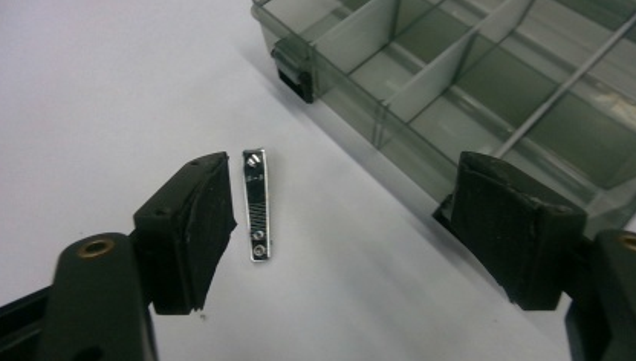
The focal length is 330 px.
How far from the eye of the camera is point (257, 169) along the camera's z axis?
0.170 metres

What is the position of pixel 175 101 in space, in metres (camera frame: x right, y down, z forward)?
(-0.088, -0.049, 0.205)

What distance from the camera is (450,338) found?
5.63 inches

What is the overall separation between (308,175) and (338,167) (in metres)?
0.017

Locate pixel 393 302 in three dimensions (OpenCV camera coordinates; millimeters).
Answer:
(34, 55, 151)

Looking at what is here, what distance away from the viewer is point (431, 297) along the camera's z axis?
150 mm

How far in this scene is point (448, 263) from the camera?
0.155 m

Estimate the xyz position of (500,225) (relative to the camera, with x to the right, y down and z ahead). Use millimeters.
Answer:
(46, 11, 83)

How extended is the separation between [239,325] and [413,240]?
0.091 m

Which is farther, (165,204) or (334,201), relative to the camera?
(334,201)

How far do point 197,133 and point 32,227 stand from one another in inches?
3.94

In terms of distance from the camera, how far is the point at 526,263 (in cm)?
7.5

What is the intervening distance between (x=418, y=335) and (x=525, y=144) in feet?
0.374

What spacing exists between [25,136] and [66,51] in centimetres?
6.8

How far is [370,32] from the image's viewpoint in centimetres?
18.7

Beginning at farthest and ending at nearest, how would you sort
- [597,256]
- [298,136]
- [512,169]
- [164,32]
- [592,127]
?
[164,32], [298,136], [592,127], [512,169], [597,256]

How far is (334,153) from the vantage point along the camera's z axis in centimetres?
18.3

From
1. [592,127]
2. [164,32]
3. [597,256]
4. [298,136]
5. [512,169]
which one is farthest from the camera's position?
[164,32]

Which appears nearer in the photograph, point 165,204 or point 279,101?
point 165,204

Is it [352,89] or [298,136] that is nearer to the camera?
[352,89]

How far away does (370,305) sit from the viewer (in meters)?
0.151

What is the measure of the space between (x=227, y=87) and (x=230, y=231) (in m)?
0.129

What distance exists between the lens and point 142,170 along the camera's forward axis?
0.615 ft
